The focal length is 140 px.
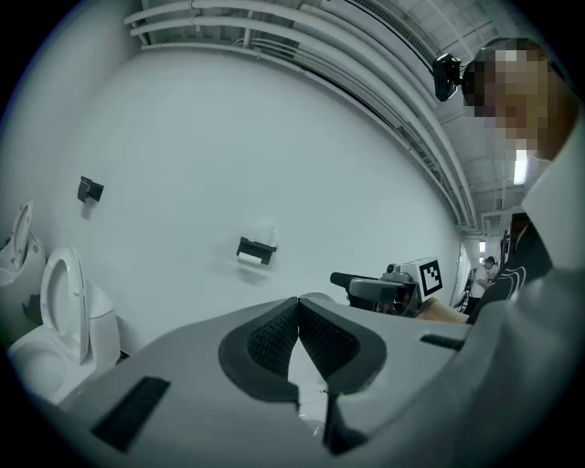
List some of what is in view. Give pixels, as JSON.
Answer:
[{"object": "holder", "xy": [256, 249]}]

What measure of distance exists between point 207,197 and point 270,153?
1.391 ft

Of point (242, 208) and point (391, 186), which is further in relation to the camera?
point (391, 186)

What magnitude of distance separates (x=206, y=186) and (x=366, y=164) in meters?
1.142

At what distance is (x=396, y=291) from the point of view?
0.577ft

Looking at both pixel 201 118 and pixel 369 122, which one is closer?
pixel 201 118

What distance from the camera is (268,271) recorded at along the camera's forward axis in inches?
27.62

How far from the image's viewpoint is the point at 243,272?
66.1 centimetres

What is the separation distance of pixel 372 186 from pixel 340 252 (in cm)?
61.0

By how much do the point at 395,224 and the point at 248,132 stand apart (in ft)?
4.413

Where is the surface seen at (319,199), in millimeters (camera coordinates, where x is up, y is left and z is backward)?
(200, -155, -820)

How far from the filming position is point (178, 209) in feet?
1.851

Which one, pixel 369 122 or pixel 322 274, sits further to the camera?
pixel 369 122

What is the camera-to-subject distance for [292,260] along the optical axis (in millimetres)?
747

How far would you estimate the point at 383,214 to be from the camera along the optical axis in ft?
3.344

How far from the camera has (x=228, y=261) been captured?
0.638m

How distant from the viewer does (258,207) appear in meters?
0.698

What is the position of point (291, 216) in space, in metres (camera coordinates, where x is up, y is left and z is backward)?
(0.090, 0.016, -0.755)
